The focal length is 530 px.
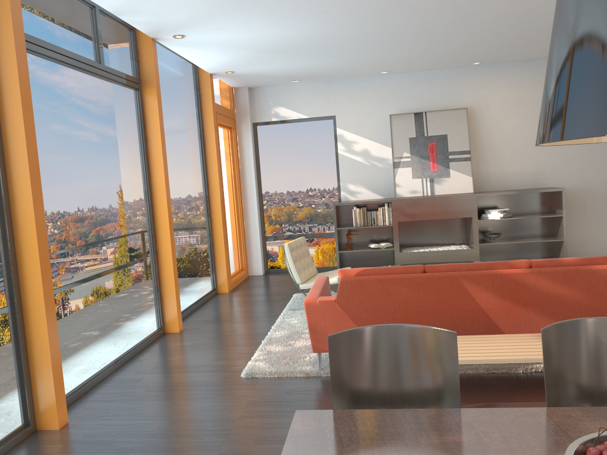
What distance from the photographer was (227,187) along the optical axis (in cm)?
832

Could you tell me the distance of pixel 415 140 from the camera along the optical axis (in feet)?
27.3

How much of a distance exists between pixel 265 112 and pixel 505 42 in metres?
3.83

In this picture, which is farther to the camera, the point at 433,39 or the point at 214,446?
the point at 433,39

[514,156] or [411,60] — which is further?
[514,156]

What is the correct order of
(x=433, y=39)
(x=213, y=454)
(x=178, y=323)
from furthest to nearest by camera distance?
(x=433, y=39) → (x=178, y=323) → (x=213, y=454)

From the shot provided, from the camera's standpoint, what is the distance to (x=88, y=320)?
433 cm

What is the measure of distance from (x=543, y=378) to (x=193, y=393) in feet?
8.51

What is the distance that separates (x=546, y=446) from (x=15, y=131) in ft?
11.2

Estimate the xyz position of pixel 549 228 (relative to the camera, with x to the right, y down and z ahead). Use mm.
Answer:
(3841, 86, 8216)

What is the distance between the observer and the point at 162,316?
5.71m

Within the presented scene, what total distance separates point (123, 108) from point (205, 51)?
58.4 inches

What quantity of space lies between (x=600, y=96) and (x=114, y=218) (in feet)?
14.7

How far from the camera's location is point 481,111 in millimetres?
8339

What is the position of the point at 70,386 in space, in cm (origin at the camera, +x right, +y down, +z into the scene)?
(-179, 125, 403)

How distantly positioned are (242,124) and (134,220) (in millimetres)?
3882

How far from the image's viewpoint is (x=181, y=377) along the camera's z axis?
4.38 m

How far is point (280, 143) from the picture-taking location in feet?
29.2

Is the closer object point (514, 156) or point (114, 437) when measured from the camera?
point (114, 437)

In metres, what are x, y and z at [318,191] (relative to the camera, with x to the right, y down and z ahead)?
(0.26, -0.53, 8.88)

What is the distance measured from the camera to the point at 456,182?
8.16 meters

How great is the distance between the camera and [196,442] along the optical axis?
323 cm

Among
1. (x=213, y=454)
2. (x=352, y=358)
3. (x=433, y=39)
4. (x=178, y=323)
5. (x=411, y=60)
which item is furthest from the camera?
(x=411, y=60)
